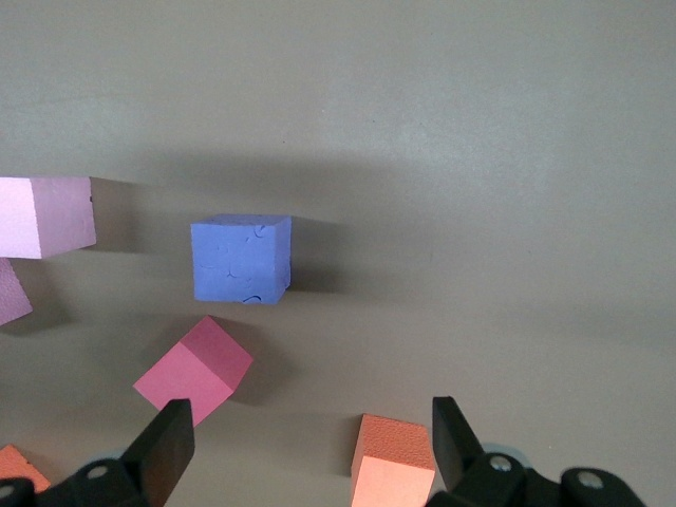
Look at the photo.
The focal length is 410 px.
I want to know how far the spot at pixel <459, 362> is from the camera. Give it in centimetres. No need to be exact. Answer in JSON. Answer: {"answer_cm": 37}
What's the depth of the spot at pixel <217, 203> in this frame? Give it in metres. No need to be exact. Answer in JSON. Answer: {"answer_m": 0.35}
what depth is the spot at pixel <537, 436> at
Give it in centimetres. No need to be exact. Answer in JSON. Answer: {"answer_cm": 38}
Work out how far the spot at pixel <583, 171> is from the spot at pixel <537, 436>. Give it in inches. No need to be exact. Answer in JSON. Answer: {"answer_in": 10}
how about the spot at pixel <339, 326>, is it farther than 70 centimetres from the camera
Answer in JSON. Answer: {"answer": false}
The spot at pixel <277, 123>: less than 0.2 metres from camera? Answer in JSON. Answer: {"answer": false}
